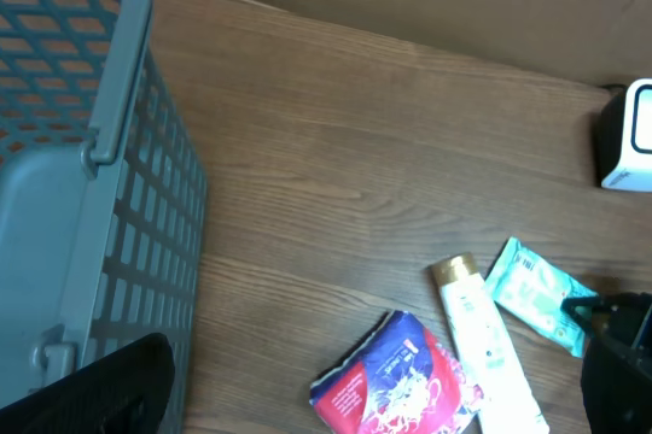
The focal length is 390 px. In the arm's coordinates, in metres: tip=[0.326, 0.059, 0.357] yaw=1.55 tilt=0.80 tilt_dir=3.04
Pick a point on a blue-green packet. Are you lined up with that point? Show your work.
Blue-green packet: pixel (529, 287)
Where the gripper would land, going straight down: (340, 355)
Offset right in the image: about 0.216 m
Offset up in the image: about 0.078 m
Image right, in the arm's axes = (cos(yaw), sin(yaw)) = (cos(1.55), sin(1.55)) = (0.021, 1.000)
Image up, in the arm's axes = (-sin(yaw), cos(yaw)) = (-1.000, 0.021)
Move = offset right * image right + offset up * image up = 0.216 * (0.021, 1.000) + 0.078 * (-1.000, 0.021) = (-0.073, 0.218) m
Goal = tip + move = (0.326, 0.059) + (-0.073, 0.218) = (0.253, 0.277) m
Distance to move = sqrt((-0.073)^2 + 0.218^2) = 0.230 m
Lined up (within 0.02 m)? 0.230 >= 0.02, so no
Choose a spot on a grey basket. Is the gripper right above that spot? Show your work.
Grey basket: pixel (94, 175)
Where the gripper would land, going straight down: (340, 355)
Offset right in the image: about -0.139 m
Offset up in the image: about 0.089 m
Image right, in the arm's axes = (cos(yaw), sin(yaw)) = (cos(1.55), sin(1.55)) = (0.021, 1.000)
Image up, in the arm's axes = (-sin(yaw), cos(yaw)) = (-1.000, 0.021)
Move = offset right * image right + offset up * image up = -0.139 * (0.021, 1.000) + 0.089 * (-1.000, 0.021) = (-0.092, -0.137) m
Goal = tip + move = (0.326, 0.059) + (-0.092, -0.137) = (0.234, -0.078) m
Distance to move = sqrt((-0.092)^2 + (-0.137)^2) = 0.165 m
Lined up (within 0.02 m)? 0.165 >= 0.02, so no
